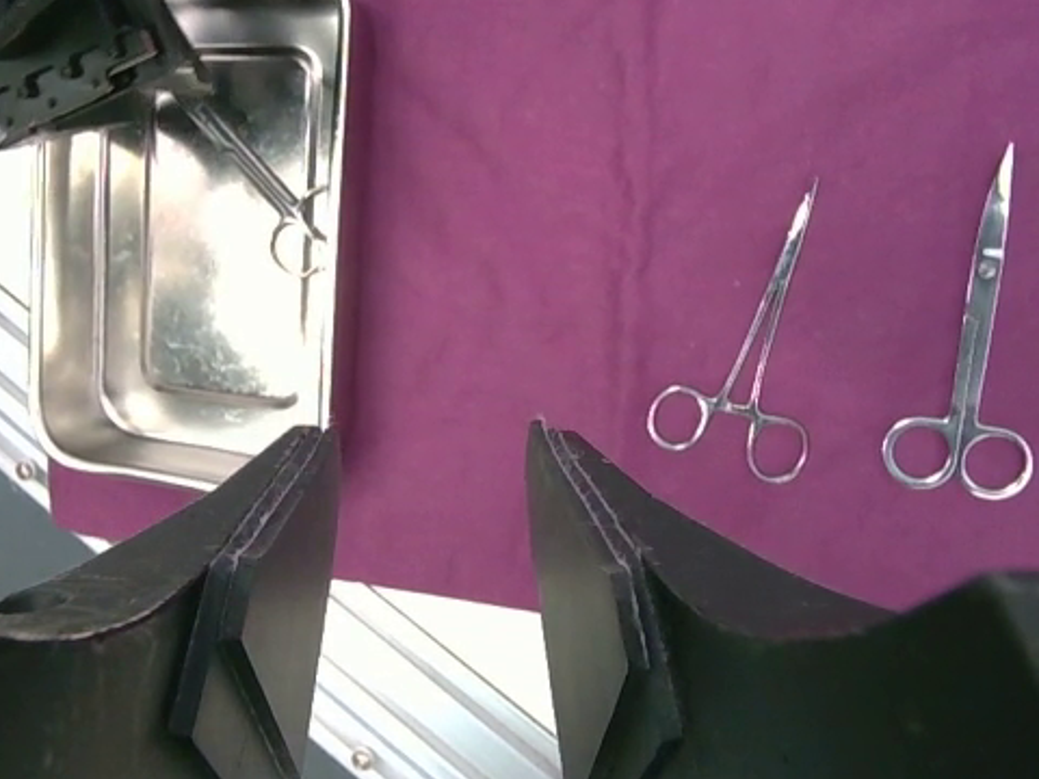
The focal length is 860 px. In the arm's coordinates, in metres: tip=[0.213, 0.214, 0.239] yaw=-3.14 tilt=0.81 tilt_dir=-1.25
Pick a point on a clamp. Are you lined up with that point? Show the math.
Clamp: at (734, 377)
Spot straight below the gripper: (592, 316)
Error right in the image ≈ 0.059 m
Error up in the image ≈ -0.024 m
Image right, in the arm's axes = (cos(yaw), sin(yaw)) = (cos(-3.14), sin(-3.14)) = (-1.000, -0.002)
Image up, in the arm's axes = (-sin(yaw), cos(yaw)) = (0.002, -1.000)
Move = error right × image right + error up × image up = 0.059 × (-1.000, -0.002) + (-0.024) × (0.002, -1.000) = (-0.059, 0.024) m
Goal = tip + move = (0.213, 0.214) + (-0.059, 0.024) = (0.154, 0.238) m
Length of the move = √((-0.059)² + 0.024²) = 0.064 m
Lined up (within 0.02 m)? 0.064 ≥ 0.02, so no
